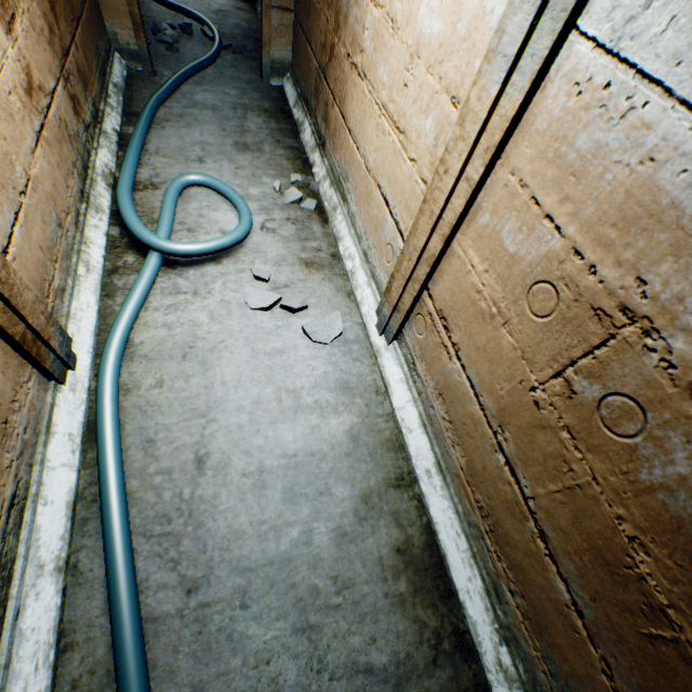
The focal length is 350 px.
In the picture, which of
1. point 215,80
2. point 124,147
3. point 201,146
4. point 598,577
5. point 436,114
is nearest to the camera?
point 598,577

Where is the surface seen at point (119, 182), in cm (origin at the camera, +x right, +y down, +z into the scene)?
(-155, -112, 236)

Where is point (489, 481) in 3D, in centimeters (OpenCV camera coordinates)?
(57, 54, 138)

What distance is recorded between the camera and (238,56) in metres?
4.08

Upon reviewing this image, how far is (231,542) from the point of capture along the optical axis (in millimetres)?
1492

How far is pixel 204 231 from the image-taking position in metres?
2.45

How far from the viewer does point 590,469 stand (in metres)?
0.96

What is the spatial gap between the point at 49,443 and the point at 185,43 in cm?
470

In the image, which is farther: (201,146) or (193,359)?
(201,146)

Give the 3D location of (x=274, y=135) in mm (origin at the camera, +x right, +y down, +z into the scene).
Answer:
(-686, -2007, 3303)

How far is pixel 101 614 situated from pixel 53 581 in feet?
0.70

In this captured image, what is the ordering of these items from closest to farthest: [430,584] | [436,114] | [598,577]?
[598,577], [436,114], [430,584]

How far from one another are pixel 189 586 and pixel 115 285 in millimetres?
1668

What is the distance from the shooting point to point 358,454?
180cm

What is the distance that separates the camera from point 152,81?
340cm

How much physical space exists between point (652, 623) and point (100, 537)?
185 centimetres

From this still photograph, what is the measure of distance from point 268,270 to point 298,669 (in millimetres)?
2068

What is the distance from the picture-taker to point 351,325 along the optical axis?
7.38 feet

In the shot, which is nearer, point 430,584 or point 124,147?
point 430,584

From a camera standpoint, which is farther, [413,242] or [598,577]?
[413,242]

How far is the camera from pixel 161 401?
1.75m

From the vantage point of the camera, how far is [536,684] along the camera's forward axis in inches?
49.4

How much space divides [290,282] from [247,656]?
6.27ft
